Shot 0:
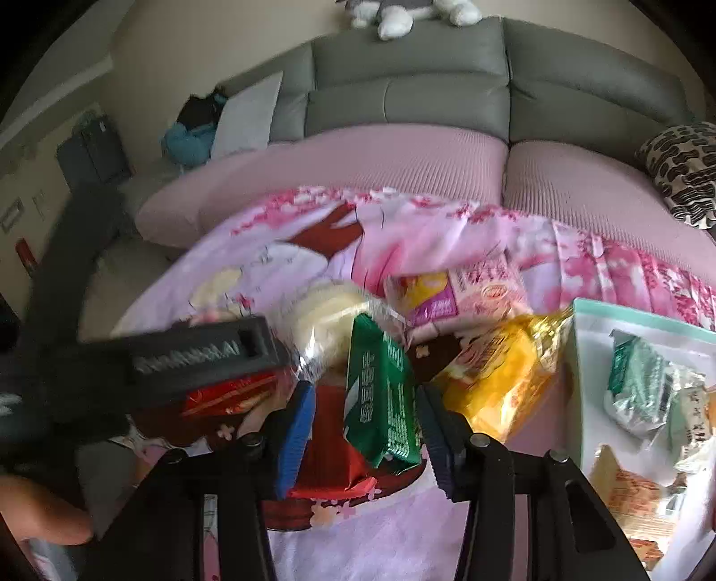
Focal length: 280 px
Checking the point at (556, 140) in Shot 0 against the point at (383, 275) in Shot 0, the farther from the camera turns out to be the point at (556, 140) in Shot 0.
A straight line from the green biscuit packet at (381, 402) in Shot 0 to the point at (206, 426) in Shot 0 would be 6 in long.
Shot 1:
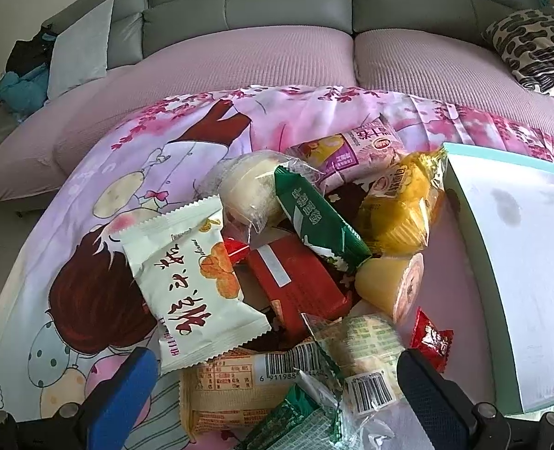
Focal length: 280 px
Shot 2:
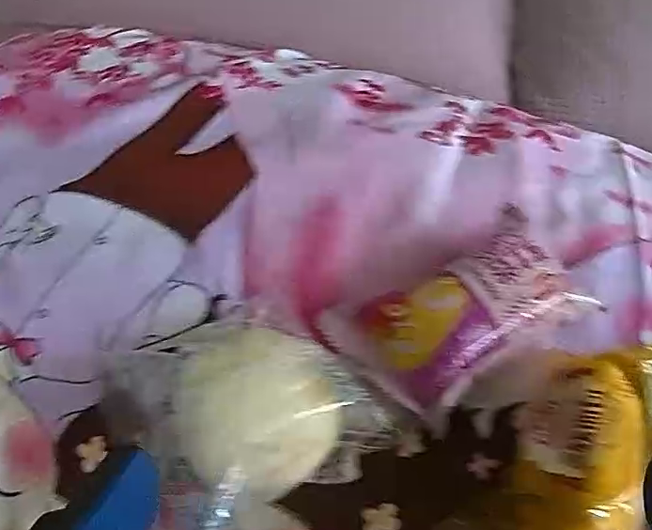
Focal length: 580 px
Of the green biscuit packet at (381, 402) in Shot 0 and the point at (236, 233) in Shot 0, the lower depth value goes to the green biscuit packet at (381, 402) in Shot 0.
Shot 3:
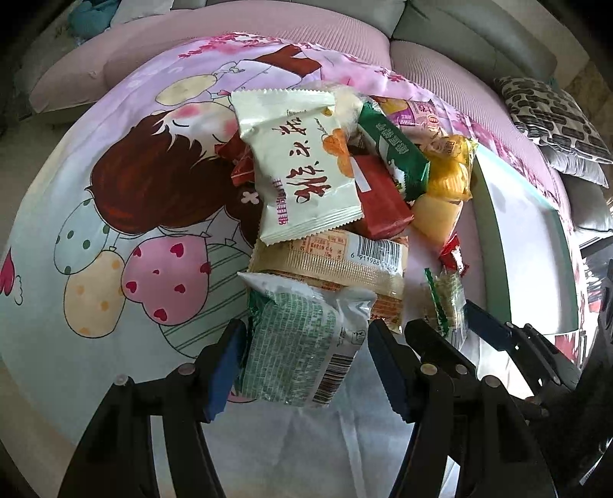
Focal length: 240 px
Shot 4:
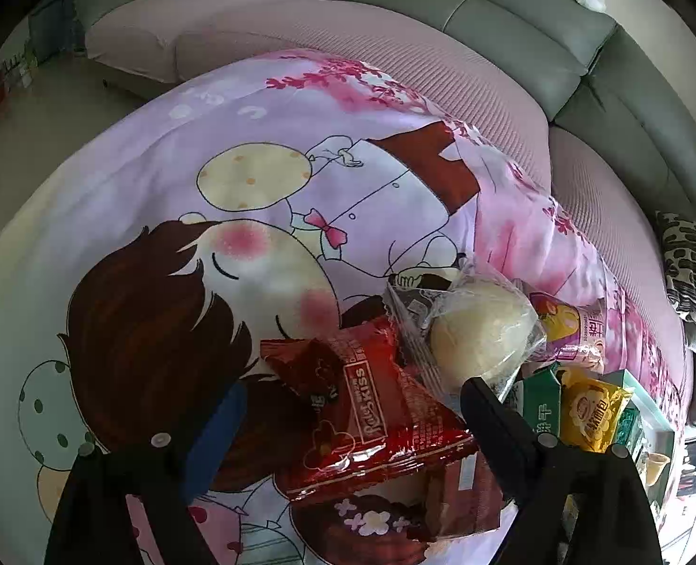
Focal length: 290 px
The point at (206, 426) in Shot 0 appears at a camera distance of 7 in.
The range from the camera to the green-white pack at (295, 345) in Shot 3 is 4 in.
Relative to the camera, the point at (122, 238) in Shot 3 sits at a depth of 5 in.
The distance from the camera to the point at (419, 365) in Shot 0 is 7 in.
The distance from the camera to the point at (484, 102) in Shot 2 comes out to 14 in.
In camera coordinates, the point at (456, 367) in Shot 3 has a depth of 3 in.
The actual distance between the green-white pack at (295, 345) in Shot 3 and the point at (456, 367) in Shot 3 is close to 3 in.
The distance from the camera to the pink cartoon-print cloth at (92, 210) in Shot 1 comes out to 10 in.
